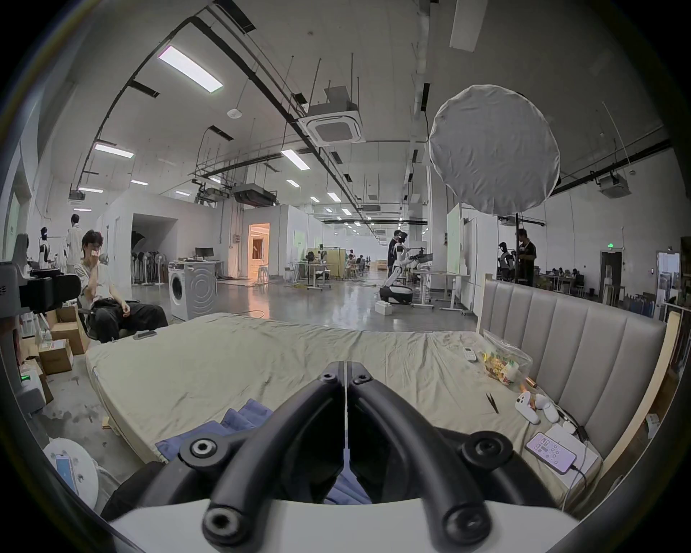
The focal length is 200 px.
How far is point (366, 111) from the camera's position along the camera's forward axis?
4.53 metres

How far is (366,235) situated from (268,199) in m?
3.95

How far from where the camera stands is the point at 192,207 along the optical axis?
585.4 cm

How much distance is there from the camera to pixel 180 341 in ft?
2.69

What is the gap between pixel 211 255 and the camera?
6483 millimetres

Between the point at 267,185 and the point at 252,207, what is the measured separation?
1.07 meters

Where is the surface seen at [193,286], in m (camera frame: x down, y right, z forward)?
(0.141, -2.128, 2.351)

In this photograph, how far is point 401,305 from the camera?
13.404ft

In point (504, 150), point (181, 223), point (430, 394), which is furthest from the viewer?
point (181, 223)

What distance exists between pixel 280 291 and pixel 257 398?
16.754ft

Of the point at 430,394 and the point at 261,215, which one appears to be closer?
the point at 430,394

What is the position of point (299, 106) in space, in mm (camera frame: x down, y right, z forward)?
(-4578, -1240, 4144)

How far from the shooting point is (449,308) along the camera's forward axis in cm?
378.9

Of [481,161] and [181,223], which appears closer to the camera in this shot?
[481,161]

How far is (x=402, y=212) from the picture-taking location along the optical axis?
7309 mm

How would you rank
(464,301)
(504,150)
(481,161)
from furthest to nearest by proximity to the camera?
1. (464,301)
2. (481,161)
3. (504,150)

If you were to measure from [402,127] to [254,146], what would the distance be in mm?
5088

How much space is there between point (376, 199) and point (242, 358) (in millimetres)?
7926

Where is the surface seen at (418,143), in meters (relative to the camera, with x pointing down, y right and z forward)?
(-4.349, 2.374, 5.472)

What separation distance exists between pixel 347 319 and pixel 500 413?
9.265 ft

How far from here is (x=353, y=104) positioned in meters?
2.68

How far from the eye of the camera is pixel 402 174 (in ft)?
23.72

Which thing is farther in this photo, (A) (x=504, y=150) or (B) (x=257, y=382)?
(A) (x=504, y=150)
